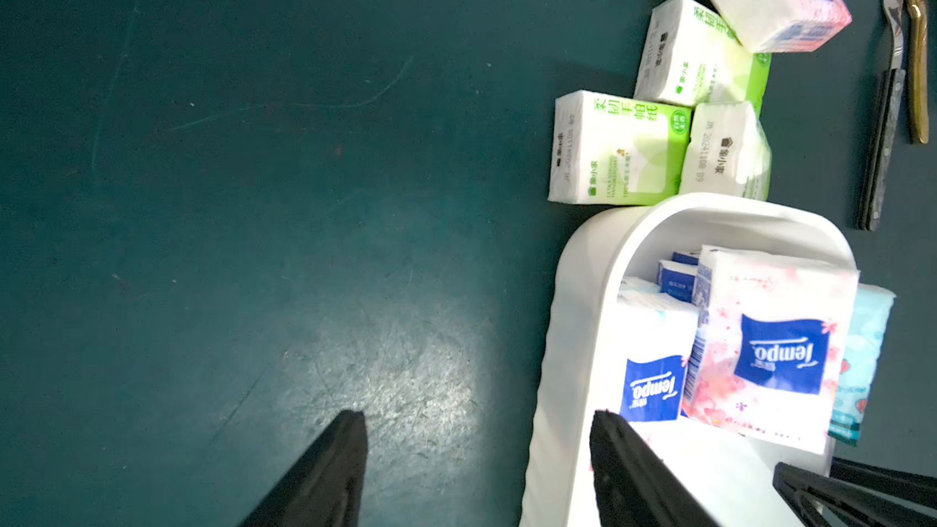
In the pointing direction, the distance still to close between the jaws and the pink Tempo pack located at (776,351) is 64 millimetres.
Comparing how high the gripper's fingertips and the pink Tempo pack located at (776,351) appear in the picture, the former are lower.
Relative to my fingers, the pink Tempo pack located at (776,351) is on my right.
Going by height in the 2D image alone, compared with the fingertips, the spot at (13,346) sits higher.
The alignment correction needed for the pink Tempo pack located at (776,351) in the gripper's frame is 134 millimetres to the right and 35 millimetres down.
